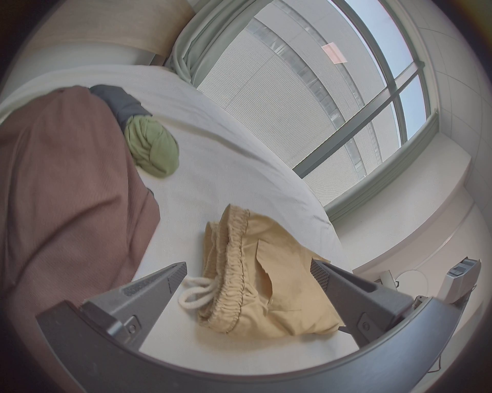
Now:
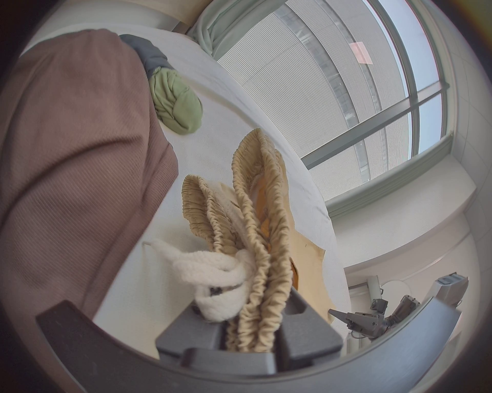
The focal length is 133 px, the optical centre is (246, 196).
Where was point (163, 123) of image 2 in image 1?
[143, 169]
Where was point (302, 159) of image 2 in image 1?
[294, 169]
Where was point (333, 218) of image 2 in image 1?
[335, 222]
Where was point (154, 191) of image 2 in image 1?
[138, 240]
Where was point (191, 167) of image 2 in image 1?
[172, 209]
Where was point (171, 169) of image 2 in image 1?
[153, 216]
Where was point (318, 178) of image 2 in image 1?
[314, 185]
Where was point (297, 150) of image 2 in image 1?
[287, 161]
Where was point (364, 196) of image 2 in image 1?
[363, 193]
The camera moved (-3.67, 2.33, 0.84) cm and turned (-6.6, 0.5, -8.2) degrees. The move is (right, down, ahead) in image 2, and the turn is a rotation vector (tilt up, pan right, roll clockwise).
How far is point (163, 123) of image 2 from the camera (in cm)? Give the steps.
Same point in image 1: (143, 169)
Lens distortion: too large to triangulate
Depth ≈ 16.5 cm
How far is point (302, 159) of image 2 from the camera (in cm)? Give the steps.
Same point in image 1: (294, 169)
Lens distortion: small
With the camera's turn undone = (294, 169) rotated by (6.6, -0.5, 8.2) degrees = (299, 160)
Parallax in x = 299 − 302 = -3 px, too small to triangulate
Depth ≈ 139.0 cm
